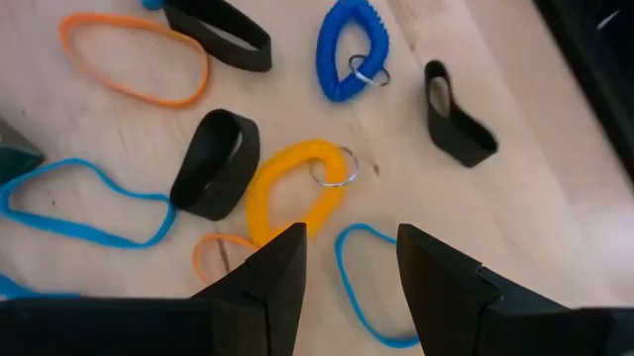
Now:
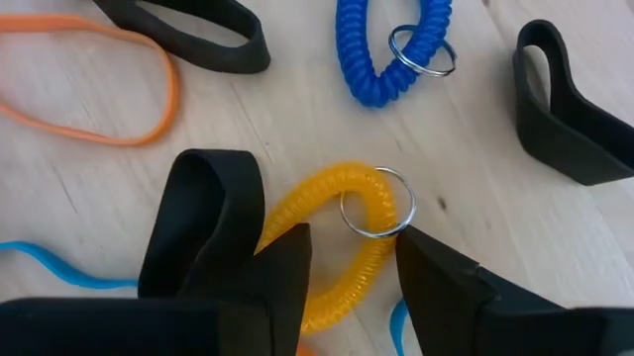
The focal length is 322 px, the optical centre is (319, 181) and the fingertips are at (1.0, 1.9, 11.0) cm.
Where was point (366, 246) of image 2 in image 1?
[325, 192]
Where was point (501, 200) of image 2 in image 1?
[415, 171]
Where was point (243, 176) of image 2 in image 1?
[248, 132]
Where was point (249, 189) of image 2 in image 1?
[251, 141]
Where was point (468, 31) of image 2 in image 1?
[398, 63]
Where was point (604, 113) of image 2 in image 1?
[480, 123]
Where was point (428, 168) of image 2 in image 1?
[368, 146]
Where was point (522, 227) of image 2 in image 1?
[428, 190]
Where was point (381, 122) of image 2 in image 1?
[339, 113]
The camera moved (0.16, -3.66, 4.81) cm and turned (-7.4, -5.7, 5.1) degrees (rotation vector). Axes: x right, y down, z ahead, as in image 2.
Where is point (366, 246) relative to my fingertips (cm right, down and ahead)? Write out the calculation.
In image 1: (325, 192)
Lens distortion: small
With the camera's turn undone = (325, 192) rotated by (7.4, 5.7, -5.1) degrees = (356, 148)
Disparity in y = 148 − 246 = -98 px
Pixels from centre = 148 − 181 = -33 px
Depth = (focal length × move down − pixels from centre × move ahead) ÷ disparity = (322 × (-3.66) − (-33) × 4.81) ÷ (-98) = (-1178.52 − (-158.73)) ÷ (-98) = -1019.79 ÷ (-98) = 10.4 cm
Right of the camera = (x − centre x) × depth ÷ focal length = (366 − 319) × 10.4 ÷ 322 = 1.5 cm
Down from the camera = (y − centre y) × depth ÷ focal length = (246 − 181) × 10.4 ÷ 322 = 2.1 cm
From the fingertips = (right, down, depth) − fingertips = (1.5, 2.1, 10.4) − (1.0, 1.9, 11.0) = (0.5, 0.2, -0.6) cm
Would the fingertips close on that exact spot? yes
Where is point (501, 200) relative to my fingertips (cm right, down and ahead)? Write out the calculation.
In image 1: (415, 171)
Lens distortion: small
With the camera's turn undone = (415, 171) rotated by (7.4, 5.7, -5.1) degrees = (450, 117)
Disparity in y = 117 − 200 = -83 px
Pixels from centre = 117 − 181 = -64 px
Depth = (focal length × move down − pixels from centre × move ahead) ÷ disparity = (322 × (-3.66) − (-64) × 4.81) ÷ (-83) = (-1178.52 − (-307.84)) ÷ (-83) = -870.68 ÷ (-83) = 10.5 cm
Right of the camera = (x − centre x) × depth ÷ focal length = (501 − 319) × 10.5 ÷ 322 = 5.9 cm
Down from the camera = (y − centre y) × depth ÷ focal length = (200 − 181) × 10.5 ÷ 322 = 0.6 cm
From the fingertips = (right, down, depth) − fingertips = (5.9, 0.6, 10.5) − (1.0, 1.9, 11.0) = (4.9, -1.3, -0.5) cm
Would the fingertips close on that exact spot? maybe
